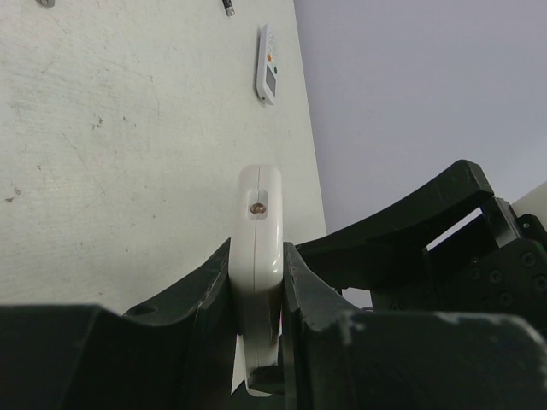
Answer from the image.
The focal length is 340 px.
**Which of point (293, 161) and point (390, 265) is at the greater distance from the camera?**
point (293, 161)

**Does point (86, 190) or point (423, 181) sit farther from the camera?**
point (423, 181)

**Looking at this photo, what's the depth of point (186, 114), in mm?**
336

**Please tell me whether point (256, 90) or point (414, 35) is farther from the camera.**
point (414, 35)

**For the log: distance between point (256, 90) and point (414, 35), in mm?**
464

